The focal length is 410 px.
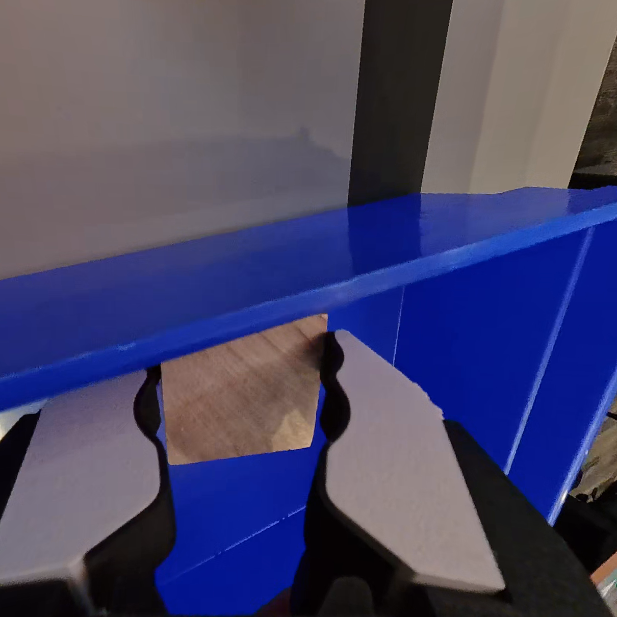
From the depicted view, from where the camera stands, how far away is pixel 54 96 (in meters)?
0.120

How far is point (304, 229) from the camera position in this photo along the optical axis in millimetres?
151

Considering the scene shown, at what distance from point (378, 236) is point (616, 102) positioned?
208.8 centimetres

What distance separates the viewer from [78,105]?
125mm

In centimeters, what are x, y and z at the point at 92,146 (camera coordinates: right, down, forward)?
(-7.0, -5.1, 13.0)

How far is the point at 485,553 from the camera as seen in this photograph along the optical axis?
65 millimetres

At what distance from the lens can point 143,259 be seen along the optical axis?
0.130m

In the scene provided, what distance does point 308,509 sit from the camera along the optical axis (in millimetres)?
76

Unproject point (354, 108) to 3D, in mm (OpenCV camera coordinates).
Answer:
(15, -81, 190)

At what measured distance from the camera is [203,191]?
158mm

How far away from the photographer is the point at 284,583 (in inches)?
8.40

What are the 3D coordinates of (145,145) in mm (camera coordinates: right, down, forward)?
(-57, -54, 140)

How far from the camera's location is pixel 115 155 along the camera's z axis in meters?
0.135

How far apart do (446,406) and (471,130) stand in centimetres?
14.4
